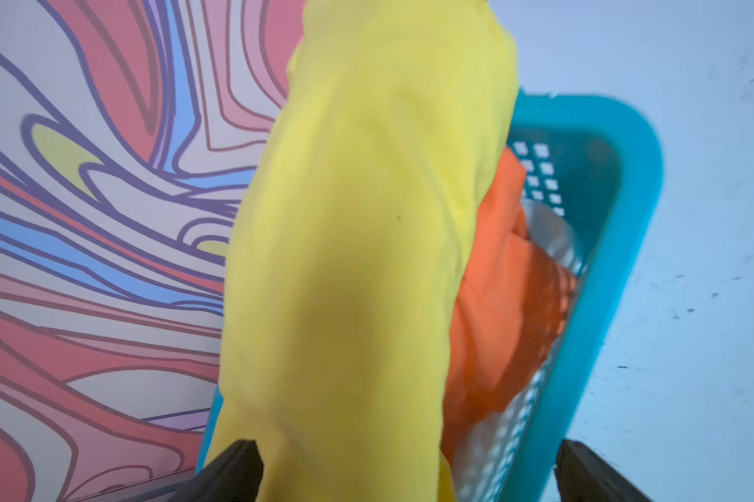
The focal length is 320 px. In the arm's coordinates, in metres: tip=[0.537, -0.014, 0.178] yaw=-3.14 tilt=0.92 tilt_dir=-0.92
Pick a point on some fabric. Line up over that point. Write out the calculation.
Fabric: pixel (515, 293)
Where the gripper would land: (507, 418)
Gap right in the picture ≈ 0.012 m
Gap up in the picture ≈ 0.055 m
Picture right, in the arm's axes = (cos(yaw), sin(yaw)) = (cos(-3.14), sin(-3.14)) = (-1.000, -0.002)
Picture up, in the arm's axes = (-sin(yaw), cos(yaw)) = (0.002, -1.000)
Move = gap right × picture right + gap up × picture up = 0.012 × (-1.000, -0.002) + 0.055 × (0.002, -1.000) = (-0.012, -0.055) m
Target = tip + move = (0.537, -0.014) + (-0.012, -0.055) = (0.525, -0.069) m
Length of the move = √((-0.012)² + (-0.055)²) = 0.056 m
Lined up before moving (within 0.02 m)? 0.056 ≥ 0.02, so no
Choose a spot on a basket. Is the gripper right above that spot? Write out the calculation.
Basket: pixel (585, 145)
Where the gripper would land: (507, 418)
Gap right in the picture ≈ 0.049 m
Gap up in the picture ≈ 0.109 m
Picture right, in the arm's axes = (cos(yaw), sin(yaw)) = (cos(-3.14), sin(-3.14)) = (-1.000, -0.002)
Picture up, in the arm's axes = (-sin(yaw), cos(yaw)) = (0.002, -1.000)
Move = gap right × picture right + gap up × picture up = 0.049 × (-1.000, -0.002) + 0.109 × (0.002, -1.000) = (-0.049, -0.109) m
Target = tip + move = (0.537, -0.014) + (-0.049, -0.109) = (0.488, -0.123) m
Length of the move = √((-0.049)² + (-0.109)²) = 0.120 m
Lined up (within 0.02 m)? 0.120 ≥ 0.02, so no
